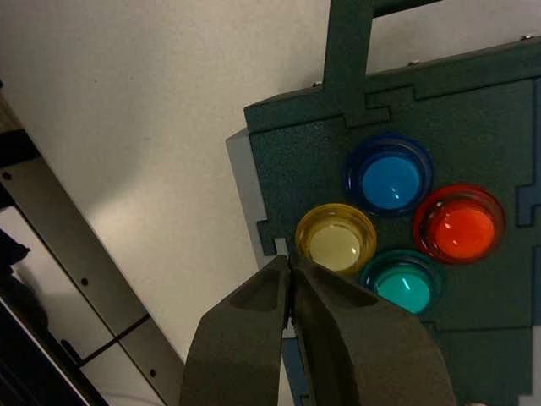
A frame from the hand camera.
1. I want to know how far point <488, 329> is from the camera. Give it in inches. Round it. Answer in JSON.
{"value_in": 6}
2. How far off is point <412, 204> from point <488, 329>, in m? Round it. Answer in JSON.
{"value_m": 0.07}
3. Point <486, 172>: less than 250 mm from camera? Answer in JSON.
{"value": true}
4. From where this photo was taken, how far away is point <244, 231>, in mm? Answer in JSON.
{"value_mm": 254}
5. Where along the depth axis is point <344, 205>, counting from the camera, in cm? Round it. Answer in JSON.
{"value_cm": 14}
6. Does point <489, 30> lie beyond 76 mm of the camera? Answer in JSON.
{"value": true}
